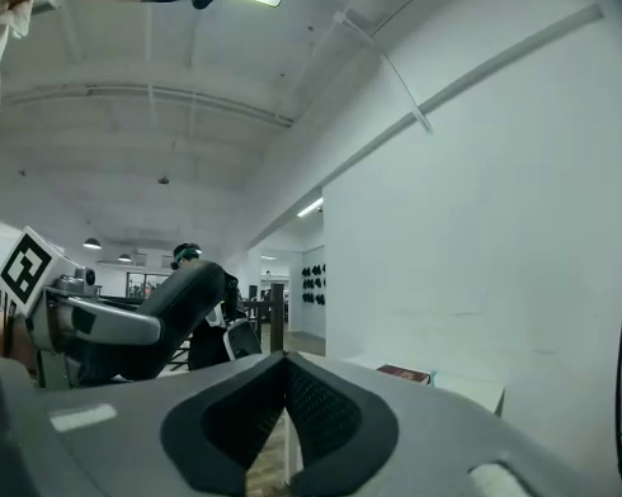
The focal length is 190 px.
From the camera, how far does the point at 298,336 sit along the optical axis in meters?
4.671

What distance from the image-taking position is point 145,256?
461.7 cm

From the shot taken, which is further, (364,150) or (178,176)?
(178,176)

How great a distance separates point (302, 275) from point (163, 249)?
428.4 centimetres

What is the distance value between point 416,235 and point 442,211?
176mm

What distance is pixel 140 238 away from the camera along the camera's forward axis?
14.757 ft

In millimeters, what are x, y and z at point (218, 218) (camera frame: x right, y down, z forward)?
(-2762, -943, 5392)

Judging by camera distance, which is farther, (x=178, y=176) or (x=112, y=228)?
(x=112, y=228)

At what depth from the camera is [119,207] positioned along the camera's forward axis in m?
3.870

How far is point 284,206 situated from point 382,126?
4.728ft

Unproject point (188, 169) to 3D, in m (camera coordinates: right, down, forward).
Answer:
(-2.393, -1.642, 3.258)

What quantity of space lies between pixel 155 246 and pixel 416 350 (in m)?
6.460

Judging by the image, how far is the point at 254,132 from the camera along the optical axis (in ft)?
8.756

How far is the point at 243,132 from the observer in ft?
8.648

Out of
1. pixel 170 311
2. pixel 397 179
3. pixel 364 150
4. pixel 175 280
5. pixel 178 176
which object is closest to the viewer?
pixel 170 311

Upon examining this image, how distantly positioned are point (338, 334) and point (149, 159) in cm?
420.1

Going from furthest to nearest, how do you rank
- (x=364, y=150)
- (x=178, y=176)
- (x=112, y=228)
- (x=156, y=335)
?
1. (x=112, y=228)
2. (x=178, y=176)
3. (x=364, y=150)
4. (x=156, y=335)

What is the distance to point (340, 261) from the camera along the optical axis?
57.25 inches

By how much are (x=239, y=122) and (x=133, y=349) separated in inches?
123.73

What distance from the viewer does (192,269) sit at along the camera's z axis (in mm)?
182

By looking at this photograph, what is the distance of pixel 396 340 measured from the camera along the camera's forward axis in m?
0.963

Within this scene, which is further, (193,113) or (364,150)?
(193,113)

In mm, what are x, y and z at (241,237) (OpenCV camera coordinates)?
(-1591, -266, 4254)
